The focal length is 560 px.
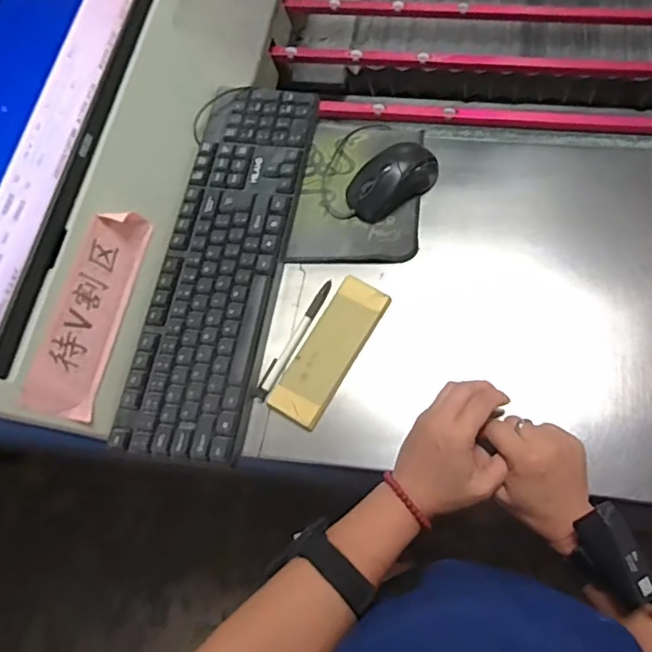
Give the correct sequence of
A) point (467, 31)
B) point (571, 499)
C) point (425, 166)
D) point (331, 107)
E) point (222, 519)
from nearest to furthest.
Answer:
point (571, 499) → point (425, 166) → point (331, 107) → point (467, 31) → point (222, 519)

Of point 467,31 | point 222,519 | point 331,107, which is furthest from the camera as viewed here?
point 222,519

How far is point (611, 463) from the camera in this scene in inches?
18.98

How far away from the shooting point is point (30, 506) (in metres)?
1.601

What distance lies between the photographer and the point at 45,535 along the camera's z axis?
1.578 m

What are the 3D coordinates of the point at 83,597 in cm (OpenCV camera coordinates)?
(-58.6, 67.3, 151.7)

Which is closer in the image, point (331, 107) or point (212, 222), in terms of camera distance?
point (212, 222)

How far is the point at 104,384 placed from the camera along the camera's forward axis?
571 millimetres

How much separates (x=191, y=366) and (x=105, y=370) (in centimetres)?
7.8

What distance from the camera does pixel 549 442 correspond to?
17.44 inches

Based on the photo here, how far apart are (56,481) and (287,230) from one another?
127.9 cm

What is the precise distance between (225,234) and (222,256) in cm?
2.6

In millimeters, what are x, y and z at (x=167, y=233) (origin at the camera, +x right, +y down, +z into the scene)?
(-163, -100, 624)

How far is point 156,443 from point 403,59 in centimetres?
63.3

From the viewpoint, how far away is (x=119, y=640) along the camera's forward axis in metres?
1.448

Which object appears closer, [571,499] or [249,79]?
[571,499]

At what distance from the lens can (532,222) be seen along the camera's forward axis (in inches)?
22.97

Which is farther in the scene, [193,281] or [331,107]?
[331,107]

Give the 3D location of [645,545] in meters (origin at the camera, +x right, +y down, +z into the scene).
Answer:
(0.728, 0.500, 1.180)

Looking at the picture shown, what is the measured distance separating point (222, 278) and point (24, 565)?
134.3cm

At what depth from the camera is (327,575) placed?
1.429 feet

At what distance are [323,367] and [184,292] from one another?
0.166 metres

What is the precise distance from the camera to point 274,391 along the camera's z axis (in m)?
0.557
